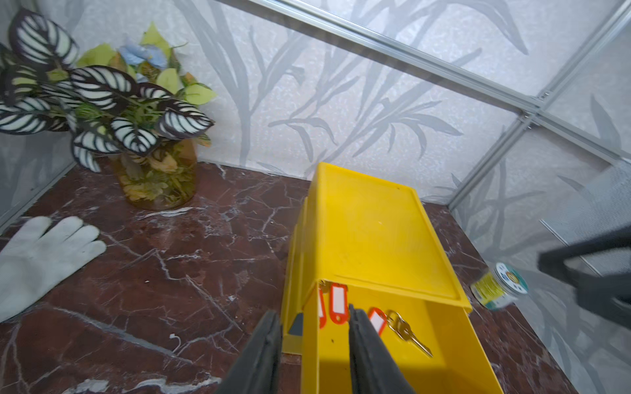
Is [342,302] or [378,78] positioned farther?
[378,78]

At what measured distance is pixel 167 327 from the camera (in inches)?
13.35

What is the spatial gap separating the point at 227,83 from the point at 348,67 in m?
0.302

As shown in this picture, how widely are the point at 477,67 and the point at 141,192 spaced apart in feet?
2.809

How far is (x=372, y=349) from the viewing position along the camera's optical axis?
2.74 inches

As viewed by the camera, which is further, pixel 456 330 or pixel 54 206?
pixel 54 206

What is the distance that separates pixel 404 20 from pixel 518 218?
64.0 cm

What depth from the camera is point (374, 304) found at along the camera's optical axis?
29.4 centimetres

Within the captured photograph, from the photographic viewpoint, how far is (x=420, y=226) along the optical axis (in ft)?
1.097

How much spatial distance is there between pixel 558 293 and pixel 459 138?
1.551 feet

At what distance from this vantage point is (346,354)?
0.804ft

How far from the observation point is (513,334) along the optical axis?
531 mm

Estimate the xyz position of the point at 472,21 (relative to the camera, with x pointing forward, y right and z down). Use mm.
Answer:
(518, 372, -383)

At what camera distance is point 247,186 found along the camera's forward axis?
606 millimetres

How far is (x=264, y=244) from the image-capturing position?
0.493 metres

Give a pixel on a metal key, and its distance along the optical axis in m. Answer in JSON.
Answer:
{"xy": [406, 332], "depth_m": 0.280}

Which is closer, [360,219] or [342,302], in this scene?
[342,302]

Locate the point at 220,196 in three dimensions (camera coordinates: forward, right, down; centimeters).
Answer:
(55.2, -23.4, 0.1)
